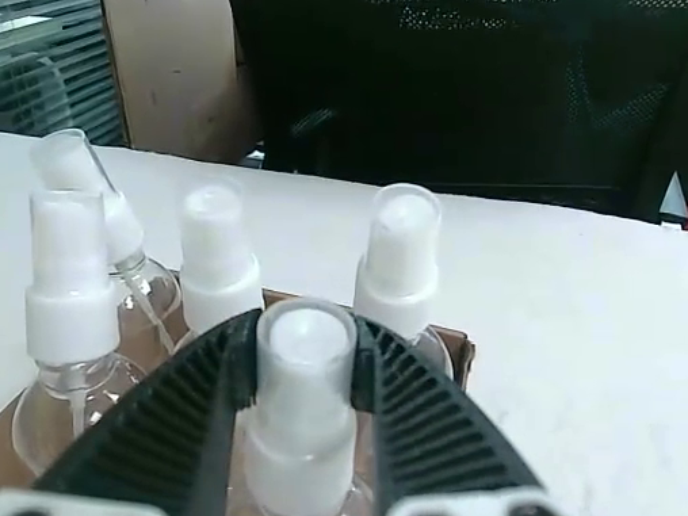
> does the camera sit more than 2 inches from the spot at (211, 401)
yes
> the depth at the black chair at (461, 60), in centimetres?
Approximately 58.1 centimetres.
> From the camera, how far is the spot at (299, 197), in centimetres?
It's 47.1 centimetres away.
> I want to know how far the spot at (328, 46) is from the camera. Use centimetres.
Close to 61.1 centimetres.
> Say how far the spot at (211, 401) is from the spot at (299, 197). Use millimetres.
Best guess: 373 millimetres.
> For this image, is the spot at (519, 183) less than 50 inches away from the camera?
yes
